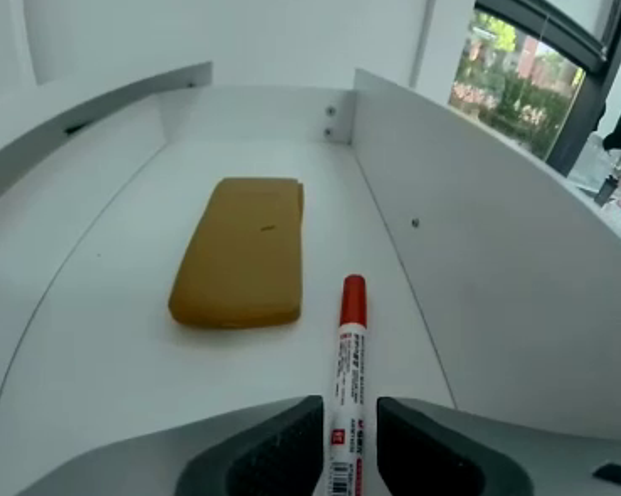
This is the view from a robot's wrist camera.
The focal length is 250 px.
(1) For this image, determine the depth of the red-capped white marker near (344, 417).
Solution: 106mm
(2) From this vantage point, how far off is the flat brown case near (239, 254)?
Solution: 161mm
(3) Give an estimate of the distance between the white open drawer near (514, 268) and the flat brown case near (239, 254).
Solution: 148mm
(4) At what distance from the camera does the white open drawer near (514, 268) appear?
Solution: 78mm
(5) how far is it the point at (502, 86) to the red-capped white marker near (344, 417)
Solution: 1237mm
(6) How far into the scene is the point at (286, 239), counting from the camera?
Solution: 174mm
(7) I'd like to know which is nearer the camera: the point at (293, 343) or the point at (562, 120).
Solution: The point at (293, 343)
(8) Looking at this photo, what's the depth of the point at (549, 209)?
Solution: 62mm
